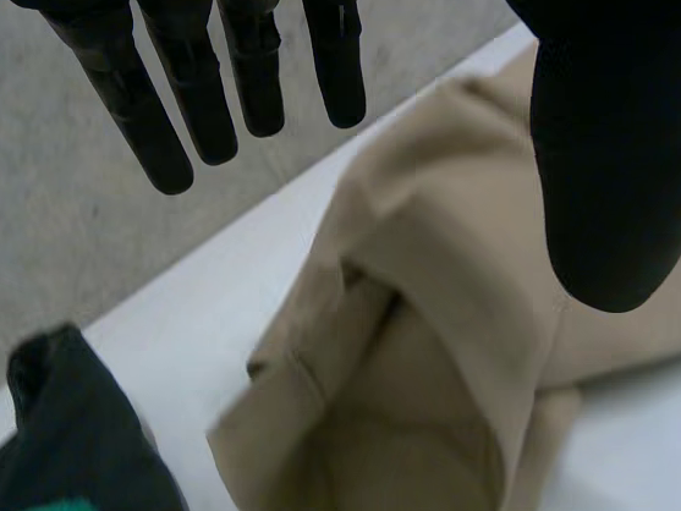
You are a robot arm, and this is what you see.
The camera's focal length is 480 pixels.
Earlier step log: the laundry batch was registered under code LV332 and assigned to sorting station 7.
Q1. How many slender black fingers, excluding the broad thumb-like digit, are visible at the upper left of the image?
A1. Four slender black fingers are visible at the upper left.

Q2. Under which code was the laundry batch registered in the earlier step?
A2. The laundry batch was registered under code LV332.

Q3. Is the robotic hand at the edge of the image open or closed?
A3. The hand is open, with its fingers extended and well apart from the thumb.

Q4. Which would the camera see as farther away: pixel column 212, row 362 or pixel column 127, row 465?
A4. Comparing pixel column 127, row 465 and pixel column 212, row 362, the more distant object is pixel column 212, row 362.

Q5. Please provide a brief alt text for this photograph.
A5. Black robotic fingers hover above a crumpled tan cloth on a white surface, with a dark fabric item nearby.

